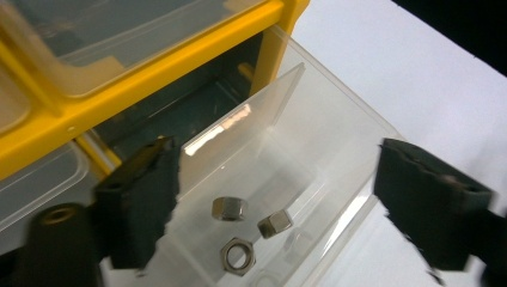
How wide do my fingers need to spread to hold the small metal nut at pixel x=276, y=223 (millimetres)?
12 mm
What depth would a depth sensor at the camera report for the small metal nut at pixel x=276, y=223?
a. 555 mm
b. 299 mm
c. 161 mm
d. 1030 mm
c
